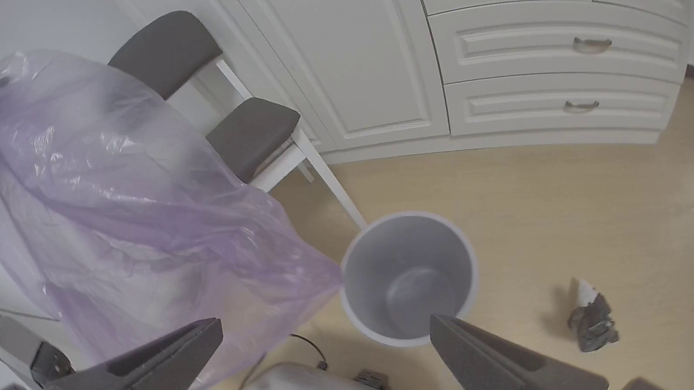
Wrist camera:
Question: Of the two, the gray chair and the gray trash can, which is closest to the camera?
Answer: gray chair

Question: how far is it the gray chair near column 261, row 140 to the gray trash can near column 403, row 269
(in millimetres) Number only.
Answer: 437

